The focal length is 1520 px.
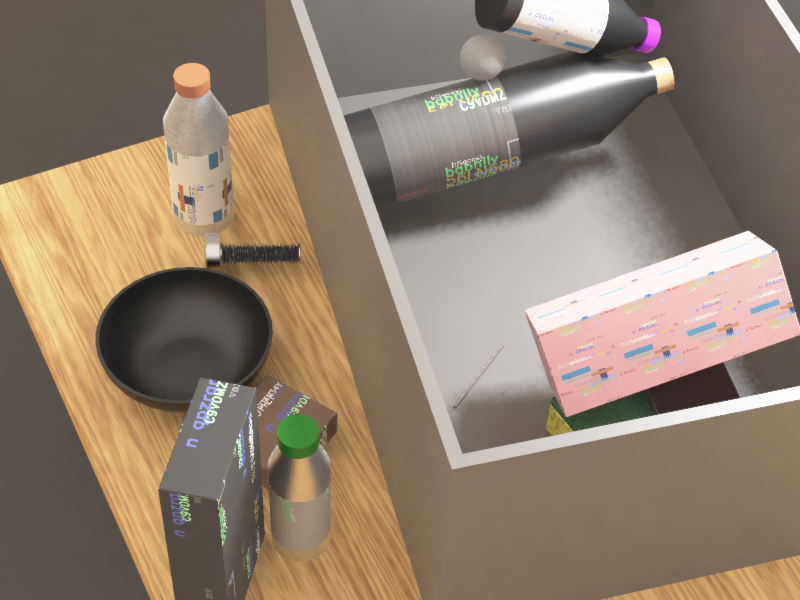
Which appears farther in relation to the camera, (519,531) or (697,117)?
(697,117)

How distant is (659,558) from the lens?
1.13 meters

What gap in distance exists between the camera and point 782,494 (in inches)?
43.51

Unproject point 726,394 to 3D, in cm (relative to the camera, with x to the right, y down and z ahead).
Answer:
(26.2, 7.6, 122.1)

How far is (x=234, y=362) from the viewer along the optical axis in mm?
1286

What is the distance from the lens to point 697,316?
1.16 m

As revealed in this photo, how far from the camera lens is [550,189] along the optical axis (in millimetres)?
1436

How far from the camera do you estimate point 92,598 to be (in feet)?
7.19

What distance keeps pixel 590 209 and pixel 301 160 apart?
27.5 cm

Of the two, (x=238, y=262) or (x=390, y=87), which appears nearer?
(x=238, y=262)

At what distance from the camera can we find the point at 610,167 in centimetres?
145.8

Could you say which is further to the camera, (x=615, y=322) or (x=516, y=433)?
(x=516, y=433)

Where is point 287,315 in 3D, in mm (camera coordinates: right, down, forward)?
(-98, 14, 1328)

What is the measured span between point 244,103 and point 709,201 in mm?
1589

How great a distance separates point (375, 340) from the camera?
45.34 inches

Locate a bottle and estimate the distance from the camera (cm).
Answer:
(571,24), 130.0 cm

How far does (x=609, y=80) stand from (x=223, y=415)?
516 mm

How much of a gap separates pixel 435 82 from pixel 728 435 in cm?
62.0
